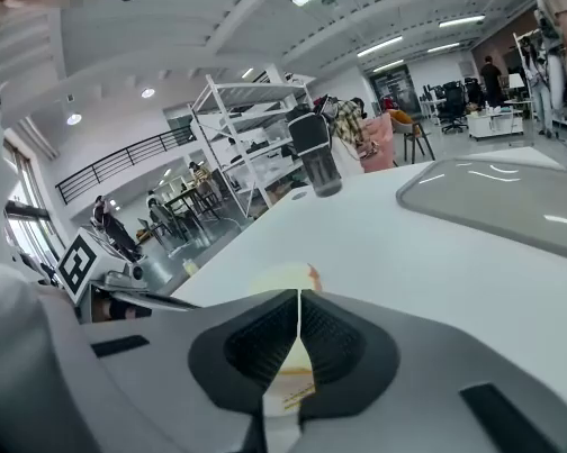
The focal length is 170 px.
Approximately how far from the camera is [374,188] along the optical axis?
0.383 meters

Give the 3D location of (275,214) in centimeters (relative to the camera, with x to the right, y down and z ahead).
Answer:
(-2.8, -4.0, 55.0)

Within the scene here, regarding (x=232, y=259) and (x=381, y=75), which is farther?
(x=381, y=75)

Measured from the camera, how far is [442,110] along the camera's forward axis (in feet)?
8.960

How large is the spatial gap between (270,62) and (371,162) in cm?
307.0

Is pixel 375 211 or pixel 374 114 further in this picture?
pixel 374 114

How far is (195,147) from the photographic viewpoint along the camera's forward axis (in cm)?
737.4

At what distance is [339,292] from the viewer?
0.661 feet

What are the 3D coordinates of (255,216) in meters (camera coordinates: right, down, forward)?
(-0.386, -0.138, 2.367)

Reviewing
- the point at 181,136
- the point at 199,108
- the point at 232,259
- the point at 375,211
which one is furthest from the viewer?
the point at 181,136

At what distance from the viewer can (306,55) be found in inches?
114.07

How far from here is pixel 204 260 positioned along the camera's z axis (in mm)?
2023

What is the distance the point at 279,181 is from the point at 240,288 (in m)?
2.242

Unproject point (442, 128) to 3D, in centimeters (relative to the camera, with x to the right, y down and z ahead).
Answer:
(396.6, -237.4, 275.4)

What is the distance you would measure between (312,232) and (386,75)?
7.493 meters

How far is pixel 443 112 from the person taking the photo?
2669 millimetres

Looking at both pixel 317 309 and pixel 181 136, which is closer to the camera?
pixel 317 309

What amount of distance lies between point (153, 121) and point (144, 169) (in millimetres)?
2242

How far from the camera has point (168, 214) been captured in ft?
8.555

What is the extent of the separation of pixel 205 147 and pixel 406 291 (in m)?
8.719

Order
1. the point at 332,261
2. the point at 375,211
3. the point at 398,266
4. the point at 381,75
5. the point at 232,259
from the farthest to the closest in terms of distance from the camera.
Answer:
the point at 381,75 → the point at 232,259 → the point at 375,211 → the point at 332,261 → the point at 398,266

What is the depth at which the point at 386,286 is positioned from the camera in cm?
17.4

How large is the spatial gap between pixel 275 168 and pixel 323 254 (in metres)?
1.920
